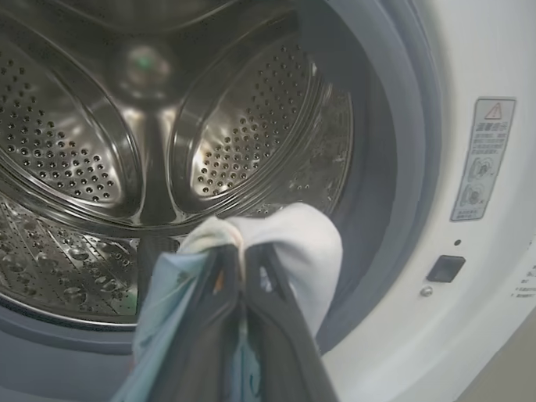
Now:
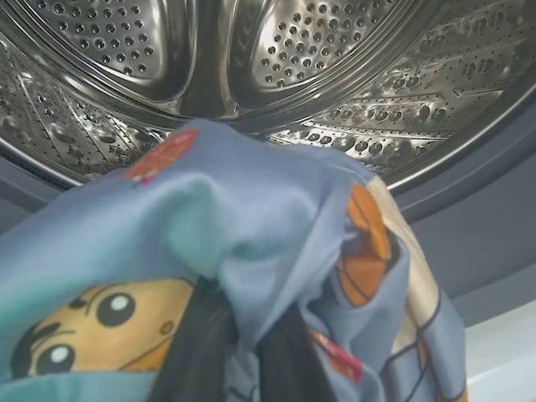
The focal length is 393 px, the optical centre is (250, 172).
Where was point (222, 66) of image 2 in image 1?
[167, 187]
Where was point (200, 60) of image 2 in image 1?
[150, 185]
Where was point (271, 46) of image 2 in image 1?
[203, 168]
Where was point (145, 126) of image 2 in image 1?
[112, 239]
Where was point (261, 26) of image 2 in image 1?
[191, 158]
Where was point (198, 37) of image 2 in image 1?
[146, 169]
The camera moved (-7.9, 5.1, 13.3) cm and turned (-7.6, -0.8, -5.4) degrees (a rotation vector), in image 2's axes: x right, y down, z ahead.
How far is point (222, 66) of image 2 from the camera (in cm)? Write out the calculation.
Match in image 1: (167, 187)
Lens distortion: small
With the camera's turn undone = (167, 187) rotated by (7.6, 0.8, 5.4) degrees = (174, 127)
Shift in y = 127 - 66 = 61 px
Pixels from centre = 127 - 172 = -45 px
Depth = (focal length · move down - pixels from centre · move ahead) / shift = (393 · 5.1 - (-45) · 13.3) / 61 = (2004.3 - (-598.5)) / 61 = 2602.8 / 61 = 42.7 cm
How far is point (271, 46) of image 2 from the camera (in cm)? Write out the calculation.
Match in image 1: (203, 168)
Lens distortion: small
With the camera's turn undone = (203, 168) rotated by (7.6, 0.8, 5.4) degrees = (211, 111)
Shift in y = 111 - 46 = 65 px
Pixels from centre = 111 - 172 = -61 px
Depth = (focal length · move down - pixels from centre · move ahead) / shift = (393 · 5.1 - (-61) · 13.3) / 65 = (2004.3 - (-811.3)) / 65 = 2815.6 / 65 = 43.3 cm
